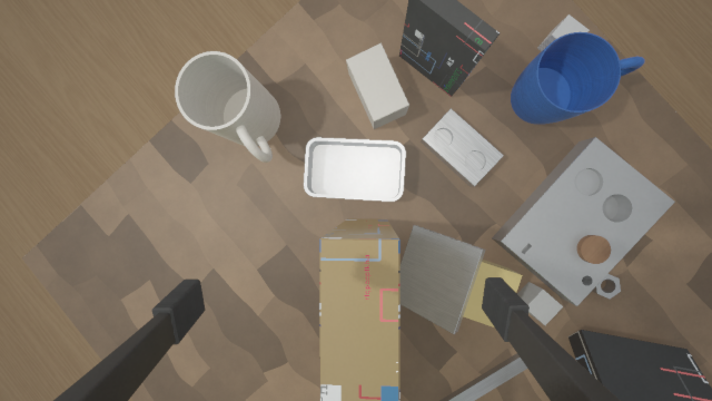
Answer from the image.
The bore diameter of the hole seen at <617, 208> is 3.1 cm.
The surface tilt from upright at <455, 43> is 0 degrees.
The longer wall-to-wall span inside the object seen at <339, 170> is 10.9 cm.
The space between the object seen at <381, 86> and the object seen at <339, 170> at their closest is 1.9 cm.
